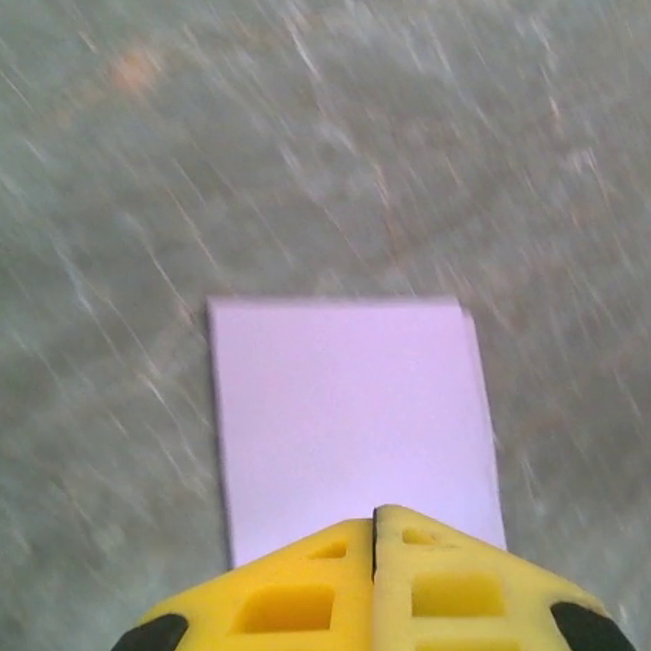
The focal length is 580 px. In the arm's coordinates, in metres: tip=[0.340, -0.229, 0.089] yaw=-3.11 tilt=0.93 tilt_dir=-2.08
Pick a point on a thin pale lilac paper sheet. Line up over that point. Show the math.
Thin pale lilac paper sheet: pixel (352, 408)
Going straight down, the gripper lands at: (224, 528)
Error right in the image ≈ 0.038 m
Error up in the image ≈ 0.036 m
Image right, in the arm's axes = (cos(yaw), sin(yaw)) = (cos(-3.11), sin(-3.11)) = (-1.000, -0.032)
Image up, in the arm's axes = (-sin(yaw), cos(yaw)) = (0.032, -1.000)
Move = error right * image right + error up * image up = 0.038 * (-1.000, -0.032) + 0.036 * (0.032, -1.000) = (-0.037, -0.037) m
Target = tip + move = (0.340, -0.229) + (-0.037, -0.037) = (0.303, -0.266) m
Length of the move = sqrt((-0.037)^2 + (-0.037)^2) = 0.052 m
Already lined up (within 0.02 m)? 0.052 >= 0.02, so no
